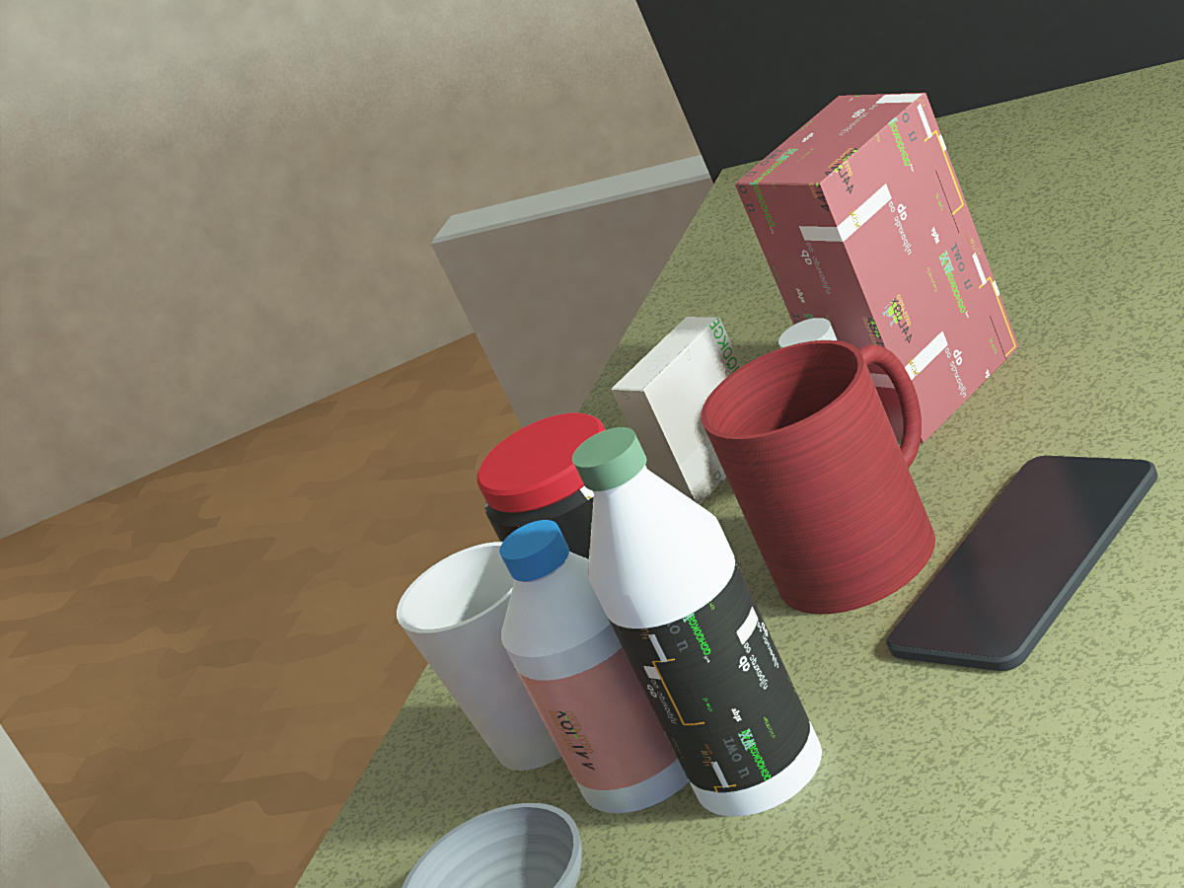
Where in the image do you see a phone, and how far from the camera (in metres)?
[1022, 562], 1.087 metres

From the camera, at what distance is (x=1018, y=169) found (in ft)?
4.888

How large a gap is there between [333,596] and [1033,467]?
213.2 centimetres

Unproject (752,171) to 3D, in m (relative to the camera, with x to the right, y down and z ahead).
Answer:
(0.088, -0.151, 1.216)

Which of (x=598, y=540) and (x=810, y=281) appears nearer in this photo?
(x=598, y=540)

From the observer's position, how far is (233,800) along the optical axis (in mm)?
2827

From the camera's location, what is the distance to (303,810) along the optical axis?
274.0 centimetres

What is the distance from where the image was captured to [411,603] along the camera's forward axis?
111.8cm

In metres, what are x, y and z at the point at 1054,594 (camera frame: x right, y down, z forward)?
(0.221, 0.072, 1.055)

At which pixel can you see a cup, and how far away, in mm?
(477, 651), 1078 mm

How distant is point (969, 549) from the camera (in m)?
1.116

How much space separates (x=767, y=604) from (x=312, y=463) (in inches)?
98.81

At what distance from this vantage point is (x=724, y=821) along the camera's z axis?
1024 millimetres

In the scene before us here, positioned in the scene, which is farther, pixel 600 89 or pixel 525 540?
pixel 600 89

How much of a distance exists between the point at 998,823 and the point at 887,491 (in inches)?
8.48

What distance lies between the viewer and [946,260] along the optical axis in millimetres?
1235

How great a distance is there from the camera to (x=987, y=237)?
4.668ft

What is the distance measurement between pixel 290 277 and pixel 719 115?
2130 millimetres

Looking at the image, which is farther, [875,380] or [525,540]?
[875,380]
